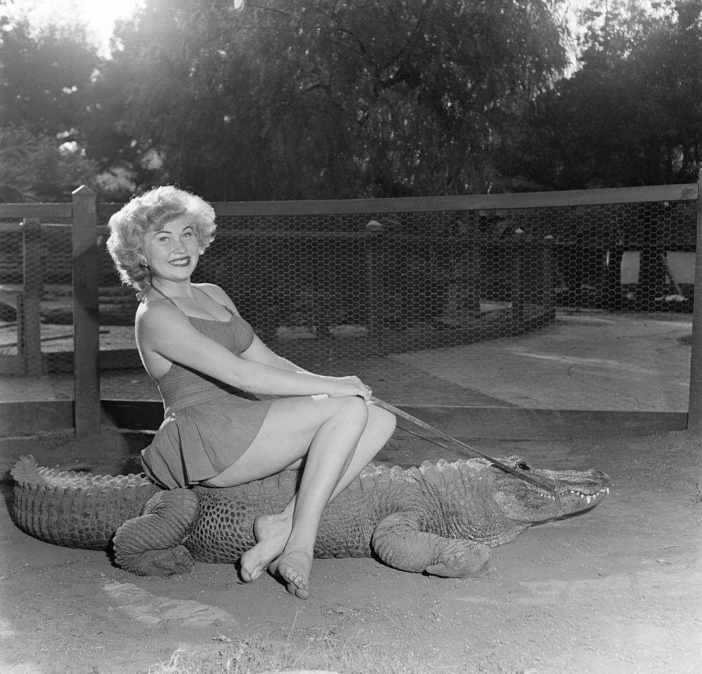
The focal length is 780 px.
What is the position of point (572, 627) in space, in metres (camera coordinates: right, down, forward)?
(0.67, 0.88, 2.35)

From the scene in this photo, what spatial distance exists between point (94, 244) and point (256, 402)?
2944mm

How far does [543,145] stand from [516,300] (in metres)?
7.19

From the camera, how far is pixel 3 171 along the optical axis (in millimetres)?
19953

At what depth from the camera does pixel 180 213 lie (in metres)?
3.01

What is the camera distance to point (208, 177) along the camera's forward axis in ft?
41.4

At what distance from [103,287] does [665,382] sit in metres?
8.85

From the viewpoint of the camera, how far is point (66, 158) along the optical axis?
25.0 meters

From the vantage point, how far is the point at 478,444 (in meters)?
4.92

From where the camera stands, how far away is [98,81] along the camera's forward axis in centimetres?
2169

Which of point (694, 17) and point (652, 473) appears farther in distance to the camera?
point (694, 17)

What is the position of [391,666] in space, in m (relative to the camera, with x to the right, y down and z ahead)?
(0.11, 0.88, 2.07)

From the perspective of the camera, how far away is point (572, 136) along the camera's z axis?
650 inches

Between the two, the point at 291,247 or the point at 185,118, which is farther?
the point at 185,118

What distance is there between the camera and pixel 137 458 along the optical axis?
4844 mm

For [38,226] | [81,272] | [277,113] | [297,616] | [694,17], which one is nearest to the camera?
[297,616]

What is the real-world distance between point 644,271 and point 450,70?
530 cm

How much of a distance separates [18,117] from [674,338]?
2075 cm

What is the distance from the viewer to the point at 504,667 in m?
2.09

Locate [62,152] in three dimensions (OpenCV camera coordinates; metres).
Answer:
(-9.35, -5.98, 25.19)

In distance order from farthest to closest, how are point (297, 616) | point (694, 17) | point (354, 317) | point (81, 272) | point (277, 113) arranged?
1. point (694, 17)
2. point (277, 113)
3. point (354, 317)
4. point (81, 272)
5. point (297, 616)

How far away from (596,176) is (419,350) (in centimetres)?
1040

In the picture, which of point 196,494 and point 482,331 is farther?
point 482,331
